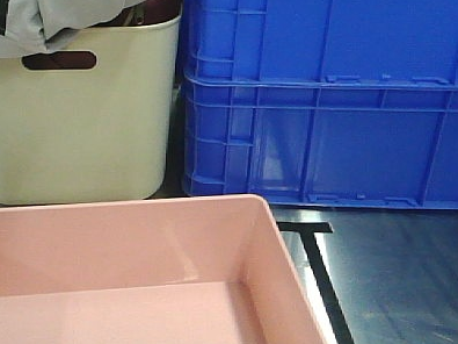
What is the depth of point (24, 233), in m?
0.54
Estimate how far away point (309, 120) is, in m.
0.64
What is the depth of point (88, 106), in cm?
61.9
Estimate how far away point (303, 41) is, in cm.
59.6
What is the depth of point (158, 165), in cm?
67.4
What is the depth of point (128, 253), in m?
0.55
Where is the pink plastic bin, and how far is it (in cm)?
(211, 281), 57.4 cm
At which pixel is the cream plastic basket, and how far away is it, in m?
(87, 117), 0.627 m
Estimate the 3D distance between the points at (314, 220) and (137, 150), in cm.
22.8
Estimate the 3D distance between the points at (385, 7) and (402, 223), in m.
0.26
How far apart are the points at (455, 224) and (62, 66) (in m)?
0.49
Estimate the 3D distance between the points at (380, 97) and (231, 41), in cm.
18.0
